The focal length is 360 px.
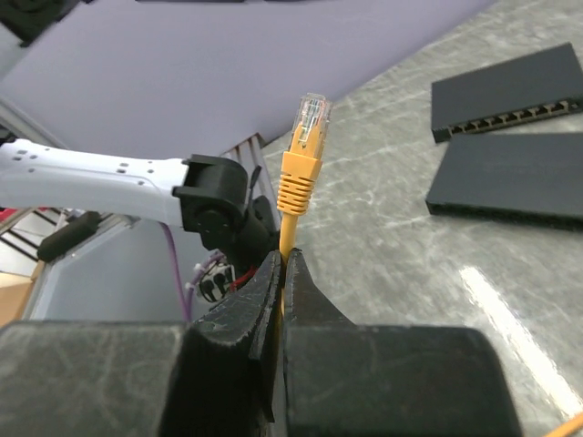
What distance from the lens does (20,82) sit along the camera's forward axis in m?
0.546

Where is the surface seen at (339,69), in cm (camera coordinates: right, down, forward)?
(7.5, -26.8, 65.2)

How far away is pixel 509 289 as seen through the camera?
307 mm

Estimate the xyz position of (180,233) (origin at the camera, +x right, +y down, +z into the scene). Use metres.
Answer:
(-0.204, 0.030, 0.621)

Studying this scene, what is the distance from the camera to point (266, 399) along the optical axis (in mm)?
68

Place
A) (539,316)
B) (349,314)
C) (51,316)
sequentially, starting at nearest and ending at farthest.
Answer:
(539,316), (349,314), (51,316)

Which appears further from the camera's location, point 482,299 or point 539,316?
point 482,299

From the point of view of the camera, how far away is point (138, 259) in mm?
638

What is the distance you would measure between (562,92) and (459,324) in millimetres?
276

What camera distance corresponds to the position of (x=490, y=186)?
35.1cm

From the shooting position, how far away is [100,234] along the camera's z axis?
76.6 cm

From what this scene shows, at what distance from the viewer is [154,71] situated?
58.4cm

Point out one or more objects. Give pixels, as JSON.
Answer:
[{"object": "cable", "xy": [289, 232]}]

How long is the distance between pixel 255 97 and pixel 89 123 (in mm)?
289

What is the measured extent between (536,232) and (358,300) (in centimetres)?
17.8

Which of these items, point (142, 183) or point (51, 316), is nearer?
point (142, 183)

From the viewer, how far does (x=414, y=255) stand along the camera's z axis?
0.373 metres

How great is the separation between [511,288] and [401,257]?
0.348 feet
